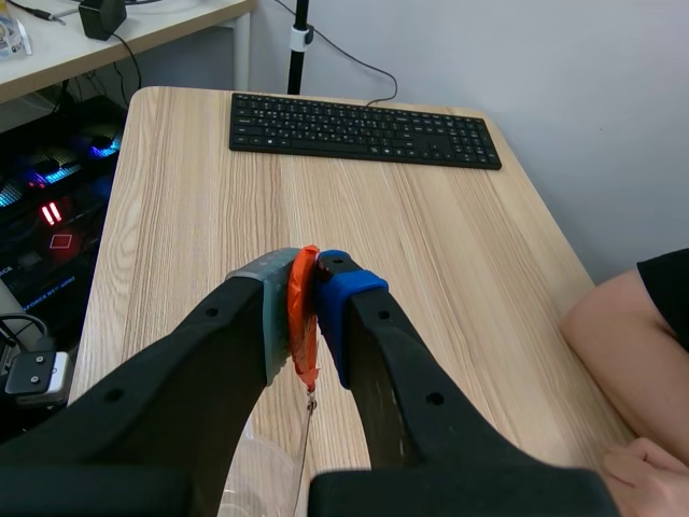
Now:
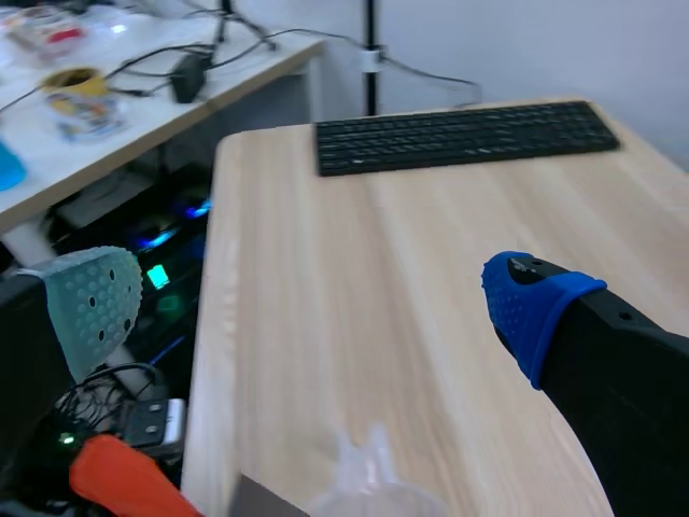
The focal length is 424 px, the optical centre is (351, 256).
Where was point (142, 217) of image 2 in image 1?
[38, 147]
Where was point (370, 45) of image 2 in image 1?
[300, 25]
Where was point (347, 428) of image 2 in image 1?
hidden
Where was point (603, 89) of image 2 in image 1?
[500, 111]
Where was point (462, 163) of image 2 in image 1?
[365, 159]
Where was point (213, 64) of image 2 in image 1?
[137, 0]
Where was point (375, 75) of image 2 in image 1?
[302, 54]
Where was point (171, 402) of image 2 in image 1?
[57, 355]
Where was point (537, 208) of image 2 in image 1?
[420, 213]
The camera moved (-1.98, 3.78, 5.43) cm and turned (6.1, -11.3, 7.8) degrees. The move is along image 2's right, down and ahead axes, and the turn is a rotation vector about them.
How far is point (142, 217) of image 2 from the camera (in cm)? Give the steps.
Match in image 1: (38, 147)
Lens distortion: small
With the camera's turn undone = (38, 147) rotated by (-6.1, 11.3, -7.8) degrees = (148, 236)
Disparity in y = 236 - 217 = 19 px
Pixels from centre = 236 - 256 = -20 px
Depth = (focal length × move down - pixels from centre × move ahead) / disparity = (424 × 3.78 - (-20) × 5.43) / 19 = (1602.72 - (-108.6)) / 19 = 1711.32 / 19 = 90.1 cm
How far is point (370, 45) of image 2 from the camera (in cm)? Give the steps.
Match in image 1: (300, 25)
Lens distortion: small
With the camera's turn undone = (300, 25) rotated by (-6.1, 11.3, -7.8) degrees = (358, 85)
Disparity in y = 85 - 45 = 40 px
Pixels from centre = 85 - 256 = -171 px
Depth = (focal length × move down - pixels from centre × move ahead) / disparity = (424 × 3.78 - (-171) × 5.43) / 40 = (1602.72 - (-928.53)) / 40 = 2531.25 / 40 = 63.3 cm
